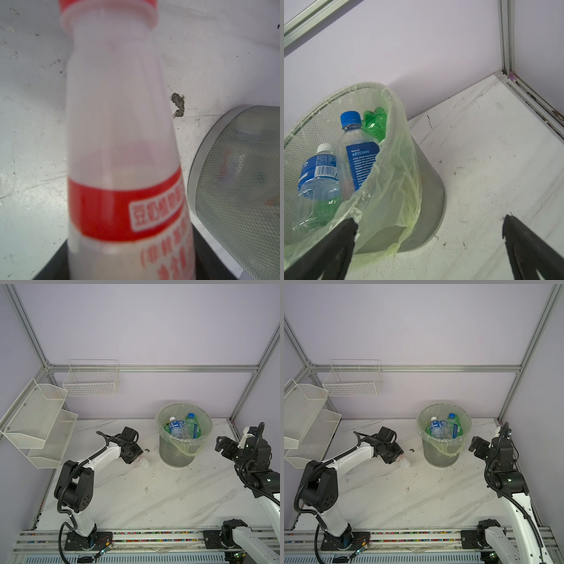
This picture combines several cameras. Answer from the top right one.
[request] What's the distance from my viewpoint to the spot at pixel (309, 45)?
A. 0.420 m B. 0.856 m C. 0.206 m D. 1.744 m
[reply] A
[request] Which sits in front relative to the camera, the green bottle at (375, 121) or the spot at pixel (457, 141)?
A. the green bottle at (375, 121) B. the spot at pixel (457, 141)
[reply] A
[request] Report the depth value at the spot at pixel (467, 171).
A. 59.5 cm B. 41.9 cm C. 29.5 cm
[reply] B
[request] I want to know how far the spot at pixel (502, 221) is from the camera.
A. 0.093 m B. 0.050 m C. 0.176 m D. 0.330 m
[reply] D
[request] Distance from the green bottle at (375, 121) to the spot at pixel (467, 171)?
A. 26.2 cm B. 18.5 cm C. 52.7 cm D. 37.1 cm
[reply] A
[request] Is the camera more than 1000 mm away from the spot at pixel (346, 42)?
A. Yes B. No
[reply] B
